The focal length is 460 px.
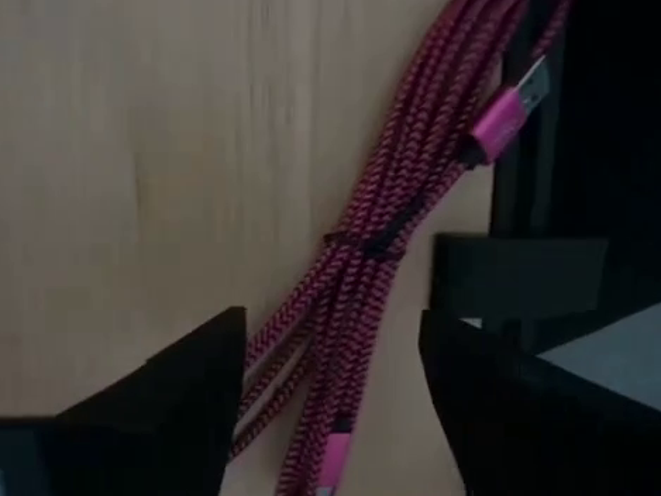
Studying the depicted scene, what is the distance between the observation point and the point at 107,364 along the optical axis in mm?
128

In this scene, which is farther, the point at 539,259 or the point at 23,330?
the point at 539,259

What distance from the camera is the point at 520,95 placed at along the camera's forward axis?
0.13 metres

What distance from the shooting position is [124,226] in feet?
0.40

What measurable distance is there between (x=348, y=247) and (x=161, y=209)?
5.4cm

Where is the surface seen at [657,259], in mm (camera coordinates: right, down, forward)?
(104, 4, 152)

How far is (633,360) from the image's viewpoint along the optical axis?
158 millimetres

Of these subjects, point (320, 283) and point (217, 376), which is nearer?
point (217, 376)

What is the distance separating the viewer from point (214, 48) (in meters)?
0.12

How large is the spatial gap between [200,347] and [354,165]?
7.7 centimetres

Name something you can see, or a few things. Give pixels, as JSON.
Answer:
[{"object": "magenta cable", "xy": [371, 299]}, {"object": "magenta-red cable", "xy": [385, 248]}]

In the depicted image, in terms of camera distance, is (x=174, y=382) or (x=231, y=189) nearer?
(x=174, y=382)

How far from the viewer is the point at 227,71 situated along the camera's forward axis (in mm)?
123

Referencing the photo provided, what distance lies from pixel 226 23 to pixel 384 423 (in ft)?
0.42

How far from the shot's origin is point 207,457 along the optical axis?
7.7 cm

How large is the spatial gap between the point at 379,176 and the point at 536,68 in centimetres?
5.1

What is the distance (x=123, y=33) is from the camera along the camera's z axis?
11.2cm

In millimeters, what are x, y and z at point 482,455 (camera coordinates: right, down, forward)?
(26, 36, 81)
